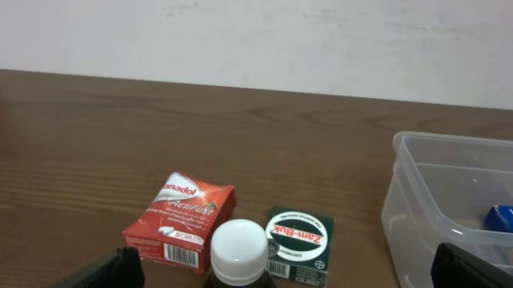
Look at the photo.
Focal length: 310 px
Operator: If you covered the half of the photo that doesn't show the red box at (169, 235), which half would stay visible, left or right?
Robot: left
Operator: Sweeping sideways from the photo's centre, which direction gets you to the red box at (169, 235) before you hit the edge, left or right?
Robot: left
